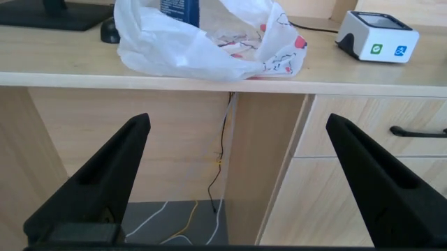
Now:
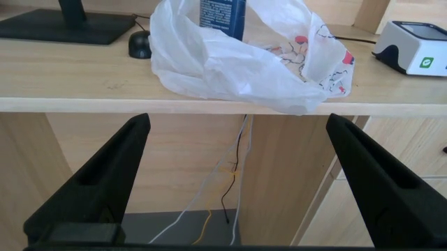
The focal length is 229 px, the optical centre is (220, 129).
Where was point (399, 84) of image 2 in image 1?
[350, 68]
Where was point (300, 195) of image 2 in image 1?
[268, 176]
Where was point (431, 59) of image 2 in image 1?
[380, 46]
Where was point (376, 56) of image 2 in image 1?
[338, 44]
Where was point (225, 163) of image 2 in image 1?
[210, 153]
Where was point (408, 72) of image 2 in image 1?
[360, 58]
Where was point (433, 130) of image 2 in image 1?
[378, 110]
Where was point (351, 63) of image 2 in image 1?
[303, 47]
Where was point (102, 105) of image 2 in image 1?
[66, 80]
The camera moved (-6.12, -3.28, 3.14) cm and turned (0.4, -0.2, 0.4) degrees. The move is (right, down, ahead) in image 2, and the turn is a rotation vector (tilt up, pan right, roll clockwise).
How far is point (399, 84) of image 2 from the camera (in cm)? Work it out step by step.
Match in image 1: (350, 68)
Lens distortion: small
Without the rotation = (350, 68) rotated by (-0.4, 0.2, -0.4) degrees = (350, 69)
Shift in x = 350 − 399 = -49 px
Pixels from centre = 350 − 220 = 130 px
Depth = (focal length × move right − pixels from centre × move ahead) ÷ shift = (229 × (-6.12) − 130 × 3.14) ÷ (-49) = (-1401.48 − 408.2) ÷ (-49) = -1809.68 ÷ (-49) = 36.9 cm
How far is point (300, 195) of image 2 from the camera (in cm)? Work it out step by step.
Match in image 1: (268, 176)
Lens distortion: small
Without the rotation = (268, 176) rotated by (-0.4, 0.2, -0.4) degrees = (269, 177)
Shift in x = 269 − 300 = -31 px
Pixels from centre = 269 − 220 = 49 px
Depth = (focal length × move right − pixels from centre × move ahead) ÷ shift = (229 × (-6.12) − 49 × 3.14) ÷ (-31) = (-1401.48 − 153.86) ÷ (-31) = -1555.34 ÷ (-31) = 50.2 cm
